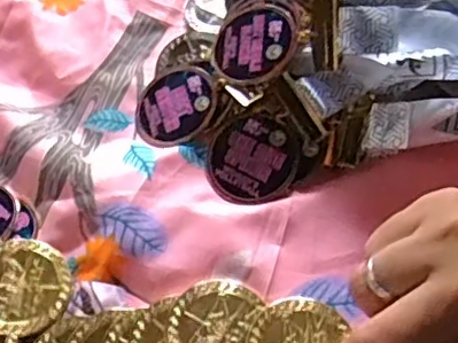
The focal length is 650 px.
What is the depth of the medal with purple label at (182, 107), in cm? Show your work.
Edge pixels: (136, 107), (216, 107)
Physical size ≈ 4.7 cm
Size in the image = 216 - 136 = 80 px
Depth = focal length * physical size / size in the image = 650 * 4.7 / 80 = 38.2 cm
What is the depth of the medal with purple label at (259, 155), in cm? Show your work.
Edge pixels: (253, 106), (253, 206)
Physical size ≈ 5.4 cm
Size in the image = 206 - 106 = 100 px
Depth = focal length * physical size / size in the image = 650 * 5.4 / 100 = 35.1 cm
